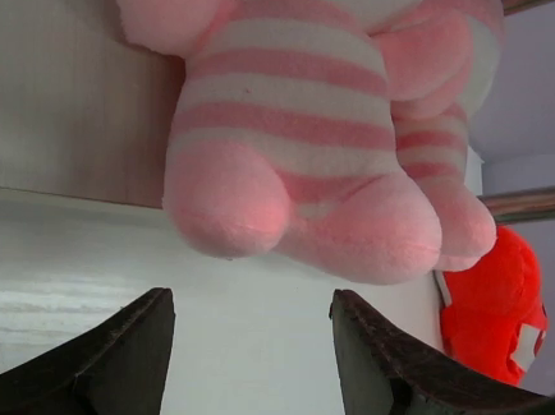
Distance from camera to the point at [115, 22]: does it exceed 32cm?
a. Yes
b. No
b

